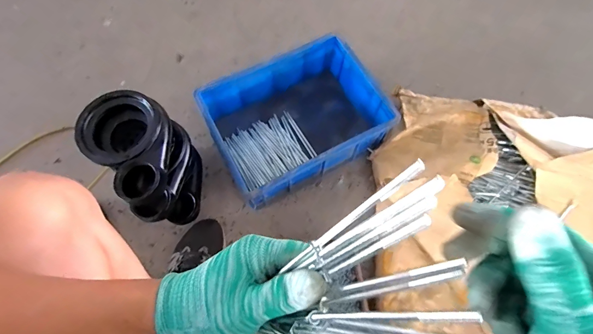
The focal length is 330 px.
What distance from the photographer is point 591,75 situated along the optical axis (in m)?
1.008

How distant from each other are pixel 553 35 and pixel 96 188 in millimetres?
1429

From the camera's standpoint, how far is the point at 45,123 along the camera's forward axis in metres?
0.986

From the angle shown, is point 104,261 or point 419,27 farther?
point 419,27

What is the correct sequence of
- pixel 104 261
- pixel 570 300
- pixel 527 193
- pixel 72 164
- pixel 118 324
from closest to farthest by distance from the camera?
pixel 570 300
pixel 118 324
pixel 104 261
pixel 527 193
pixel 72 164

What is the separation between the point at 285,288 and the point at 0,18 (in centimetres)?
124.0

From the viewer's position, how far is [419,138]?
805 mm

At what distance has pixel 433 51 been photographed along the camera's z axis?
1.040 metres

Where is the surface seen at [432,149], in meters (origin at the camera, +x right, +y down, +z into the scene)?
(0.331, -0.043, 0.797)

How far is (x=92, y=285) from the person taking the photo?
0.265 meters

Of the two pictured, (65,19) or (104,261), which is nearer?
(104,261)

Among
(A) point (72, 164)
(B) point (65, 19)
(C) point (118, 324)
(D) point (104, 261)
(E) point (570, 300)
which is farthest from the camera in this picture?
(B) point (65, 19)

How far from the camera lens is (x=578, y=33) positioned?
3.442 feet

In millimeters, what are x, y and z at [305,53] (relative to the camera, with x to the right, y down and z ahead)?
(23, -290, 843)

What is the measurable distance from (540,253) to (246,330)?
0.619 ft

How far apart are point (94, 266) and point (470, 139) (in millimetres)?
792

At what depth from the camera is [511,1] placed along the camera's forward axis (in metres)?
1.090

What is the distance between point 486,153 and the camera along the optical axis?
2.478 ft

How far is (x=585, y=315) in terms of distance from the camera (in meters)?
0.150

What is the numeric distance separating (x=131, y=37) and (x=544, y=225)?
1098 millimetres

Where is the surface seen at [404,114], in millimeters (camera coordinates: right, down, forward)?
(275, -133, 830)

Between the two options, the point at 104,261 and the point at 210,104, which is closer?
the point at 104,261

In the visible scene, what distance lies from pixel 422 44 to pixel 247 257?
1020 mm
